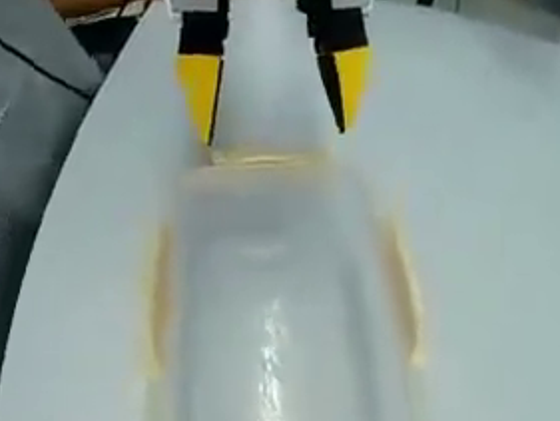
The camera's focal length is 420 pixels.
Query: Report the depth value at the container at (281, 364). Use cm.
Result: 22.3 cm
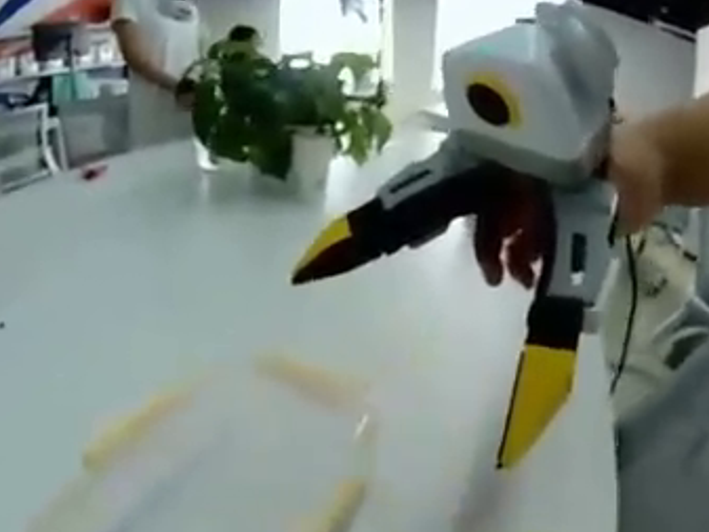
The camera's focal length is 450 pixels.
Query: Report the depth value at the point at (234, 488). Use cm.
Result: 24.2 cm
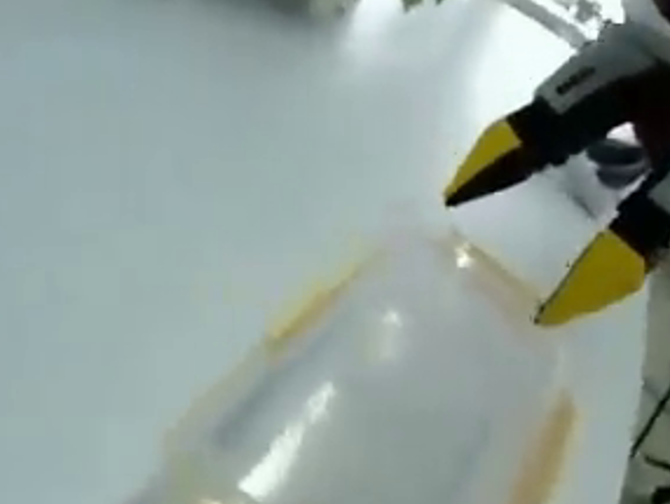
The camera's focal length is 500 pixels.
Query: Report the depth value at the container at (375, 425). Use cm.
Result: 23.5 cm
